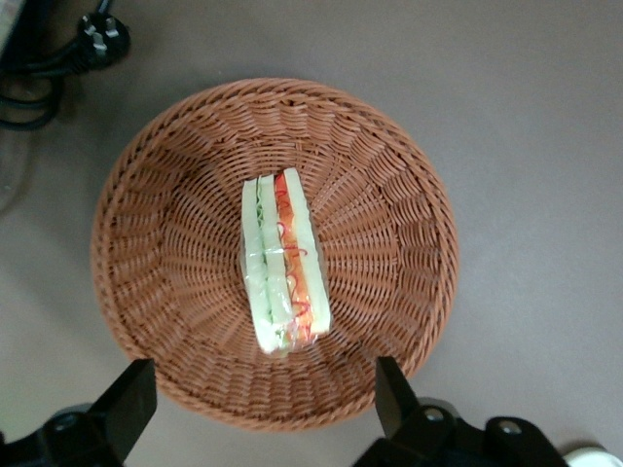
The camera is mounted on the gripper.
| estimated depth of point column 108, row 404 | 11.2 cm |
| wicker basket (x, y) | column 389, row 243 |
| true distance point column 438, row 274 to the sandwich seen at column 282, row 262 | 13.1 cm |
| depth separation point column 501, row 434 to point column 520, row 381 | 27.8 cm |
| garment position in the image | No garment in view |
